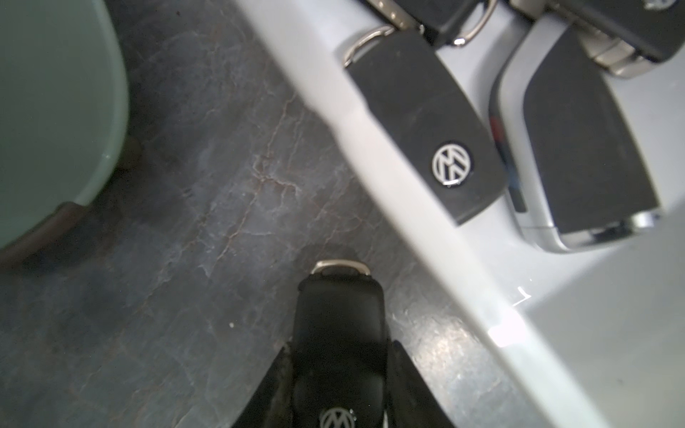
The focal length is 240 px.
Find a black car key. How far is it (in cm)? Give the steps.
Pixel: (419, 104)
Edges: (376, 45), (490, 203)
Span in the image = √((490 - 376)² + (203 - 45)²) = 195 px
Actual span ≈ 6.1 cm
Distance = focal length × actual span / span in the image = 240 × 6.1 / 195 = 7.5 cm
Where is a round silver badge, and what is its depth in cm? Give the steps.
Pixel: (450, 158)
Edges: (438, 181), (464, 147)
Span in the image = √((464 - 438)² + (181 - 147)²) = 43 px
Actual span ≈ 1.3 cm
Distance = focal length × actual span / span in the image = 240 × 1.3 / 43 = 7.3 cm
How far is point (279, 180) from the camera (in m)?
0.097
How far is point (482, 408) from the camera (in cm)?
9.6
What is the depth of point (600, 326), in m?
0.090
